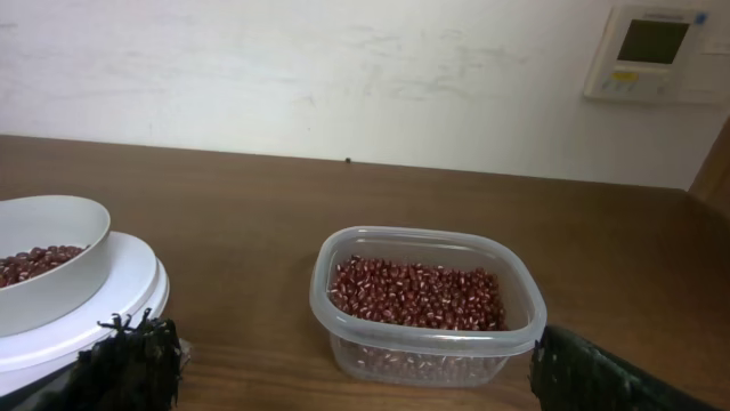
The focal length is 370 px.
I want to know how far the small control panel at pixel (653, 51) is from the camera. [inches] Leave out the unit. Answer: 20.9
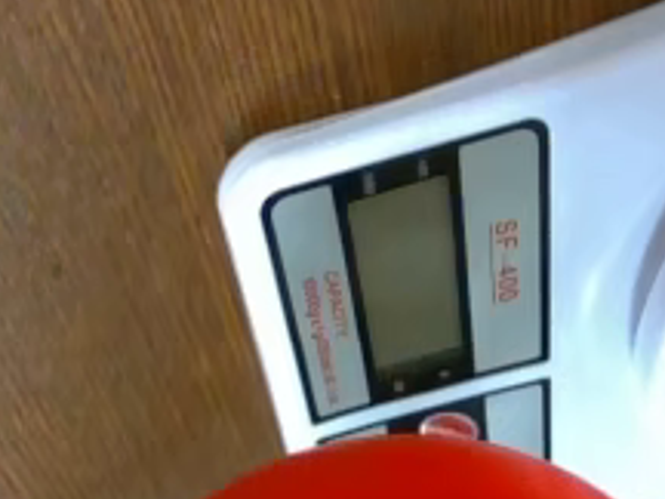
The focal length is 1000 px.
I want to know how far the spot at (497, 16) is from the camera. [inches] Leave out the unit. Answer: 8.3
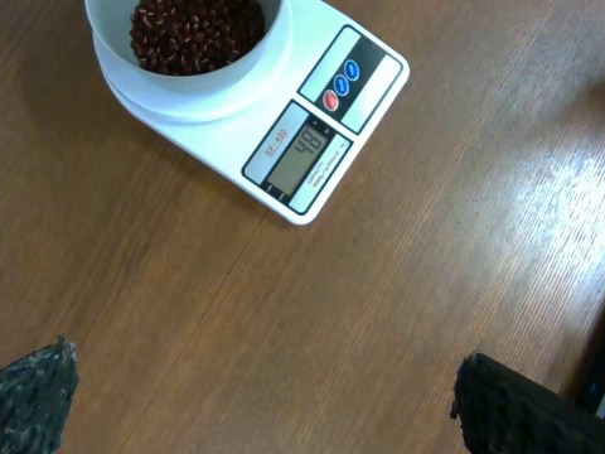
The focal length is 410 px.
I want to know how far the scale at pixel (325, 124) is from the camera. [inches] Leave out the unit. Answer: 11.9
